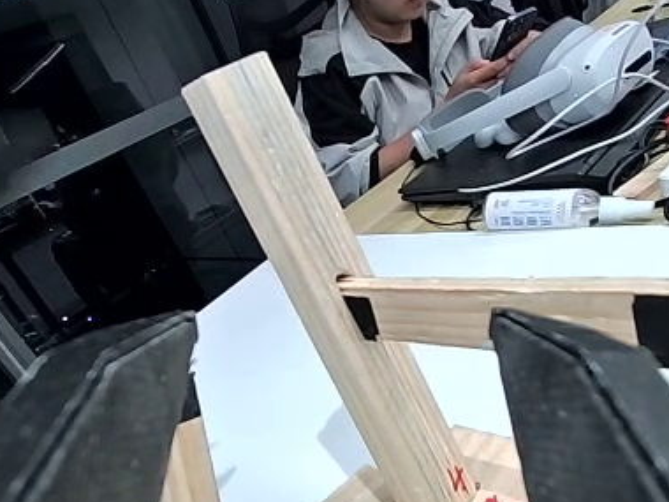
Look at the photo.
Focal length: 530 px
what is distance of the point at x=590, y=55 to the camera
about 577 mm
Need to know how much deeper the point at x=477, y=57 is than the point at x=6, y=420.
about 1077 mm
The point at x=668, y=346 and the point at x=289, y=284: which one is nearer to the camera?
the point at x=668, y=346
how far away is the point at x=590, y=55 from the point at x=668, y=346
about 523 mm
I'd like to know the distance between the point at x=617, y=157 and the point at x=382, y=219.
about 279 mm
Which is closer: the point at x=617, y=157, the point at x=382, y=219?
the point at x=617, y=157
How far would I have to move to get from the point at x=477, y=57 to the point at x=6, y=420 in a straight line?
about 1204 mm
